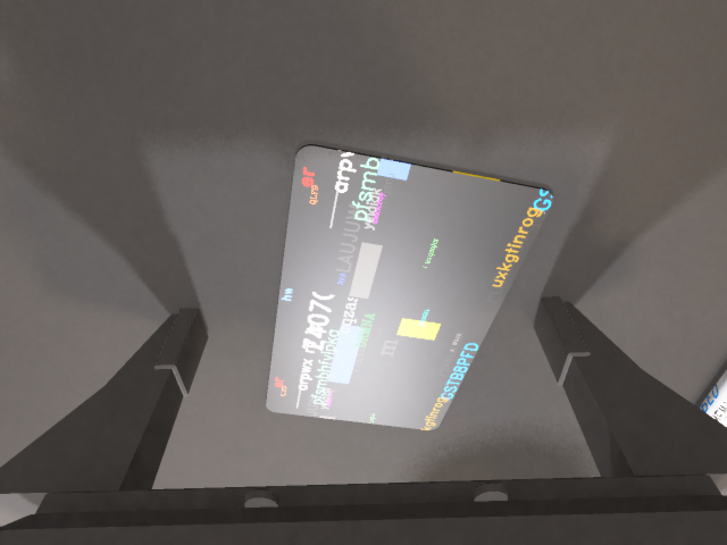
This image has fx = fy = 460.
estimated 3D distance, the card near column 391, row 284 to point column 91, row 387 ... 9.4 cm
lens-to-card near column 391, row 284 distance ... 11.0 cm
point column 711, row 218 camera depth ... 10.0 cm
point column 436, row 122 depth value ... 8.7 cm
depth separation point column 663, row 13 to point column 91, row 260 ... 3.0 cm
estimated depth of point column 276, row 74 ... 8.2 cm
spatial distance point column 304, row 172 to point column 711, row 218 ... 8.8 cm
